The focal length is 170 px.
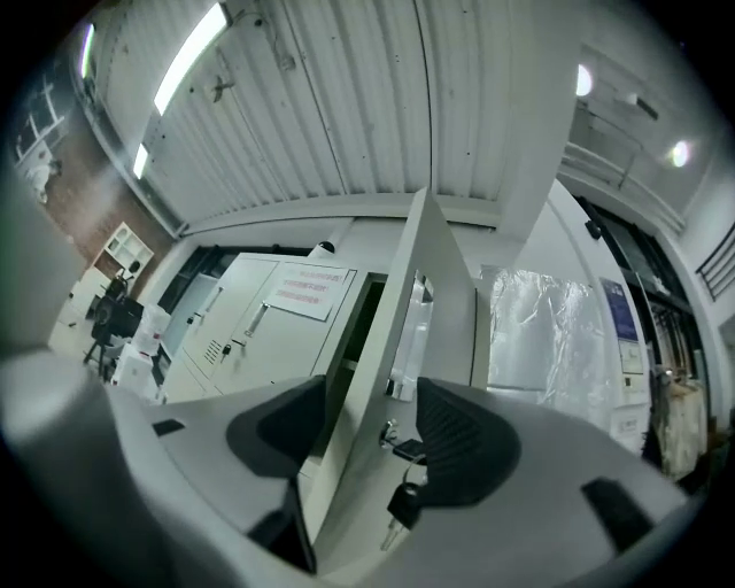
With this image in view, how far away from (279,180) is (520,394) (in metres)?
2.199

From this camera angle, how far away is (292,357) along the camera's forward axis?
34.8 centimetres

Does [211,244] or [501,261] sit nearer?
[501,261]

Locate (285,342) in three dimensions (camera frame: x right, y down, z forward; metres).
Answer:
(-0.197, 0.111, 0.371)

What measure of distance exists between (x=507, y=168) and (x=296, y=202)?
6.034 ft

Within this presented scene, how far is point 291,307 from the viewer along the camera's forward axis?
1.382 feet

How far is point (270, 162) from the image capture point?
1.287 m

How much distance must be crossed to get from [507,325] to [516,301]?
3.22 inches

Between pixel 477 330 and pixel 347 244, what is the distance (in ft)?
3.639

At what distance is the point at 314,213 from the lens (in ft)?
4.884

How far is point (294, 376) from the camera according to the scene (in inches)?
12.74

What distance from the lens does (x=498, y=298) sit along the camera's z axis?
15.59 inches

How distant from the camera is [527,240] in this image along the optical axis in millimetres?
943

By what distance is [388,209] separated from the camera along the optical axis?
1.247 meters

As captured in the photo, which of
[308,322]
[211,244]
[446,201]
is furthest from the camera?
[211,244]

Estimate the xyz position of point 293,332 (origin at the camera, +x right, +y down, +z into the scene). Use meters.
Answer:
(-0.180, 0.088, 0.382)

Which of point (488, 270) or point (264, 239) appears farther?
point (264, 239)
